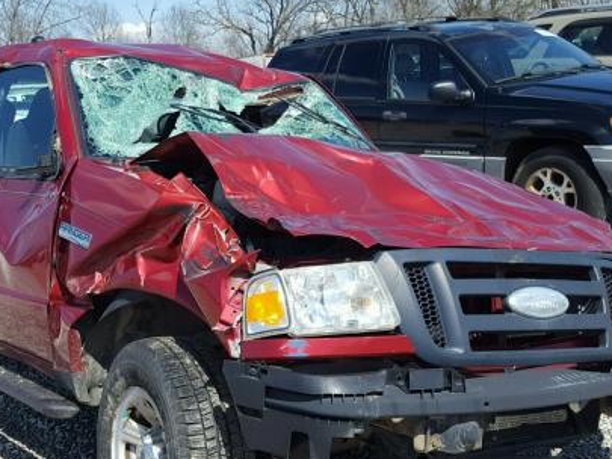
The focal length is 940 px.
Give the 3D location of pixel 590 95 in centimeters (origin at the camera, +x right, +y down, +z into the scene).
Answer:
(241, -113, 830)

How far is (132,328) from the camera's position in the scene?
3643 millimetres

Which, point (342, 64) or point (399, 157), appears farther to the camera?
point (342, 64)

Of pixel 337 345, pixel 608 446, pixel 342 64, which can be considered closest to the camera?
pixel 337 345

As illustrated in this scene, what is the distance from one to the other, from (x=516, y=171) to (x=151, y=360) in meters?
6.10

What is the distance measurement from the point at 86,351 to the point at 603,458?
7.58 ft

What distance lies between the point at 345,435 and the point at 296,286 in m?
0.48

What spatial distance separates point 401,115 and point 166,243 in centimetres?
633

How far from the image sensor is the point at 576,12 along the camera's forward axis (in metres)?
12.9

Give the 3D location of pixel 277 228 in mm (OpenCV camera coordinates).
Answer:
(-91, -2, 2995)

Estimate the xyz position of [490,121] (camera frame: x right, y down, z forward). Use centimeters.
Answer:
(164, -96, 864)

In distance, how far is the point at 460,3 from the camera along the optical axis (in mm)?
55311

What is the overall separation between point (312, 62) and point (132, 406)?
290 inches

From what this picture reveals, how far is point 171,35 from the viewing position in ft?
176

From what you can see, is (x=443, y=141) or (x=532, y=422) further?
(x=443, y=141)

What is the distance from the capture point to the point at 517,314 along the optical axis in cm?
304

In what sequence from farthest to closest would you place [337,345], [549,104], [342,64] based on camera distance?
[342,64]
[549,104]
[337,345]

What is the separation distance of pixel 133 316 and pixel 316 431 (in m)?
1.11

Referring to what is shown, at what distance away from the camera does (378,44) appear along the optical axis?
9.64 metres

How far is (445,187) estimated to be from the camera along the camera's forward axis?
3594 millimetres

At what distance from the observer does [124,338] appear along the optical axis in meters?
3.71

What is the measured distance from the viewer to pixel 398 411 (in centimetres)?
274

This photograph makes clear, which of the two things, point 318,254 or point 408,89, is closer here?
point 318,254
